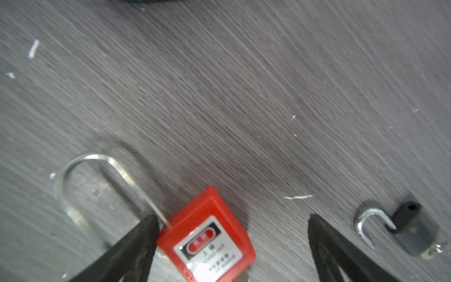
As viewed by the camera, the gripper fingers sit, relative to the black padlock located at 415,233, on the left.
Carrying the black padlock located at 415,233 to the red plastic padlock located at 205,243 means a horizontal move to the left in the frame.
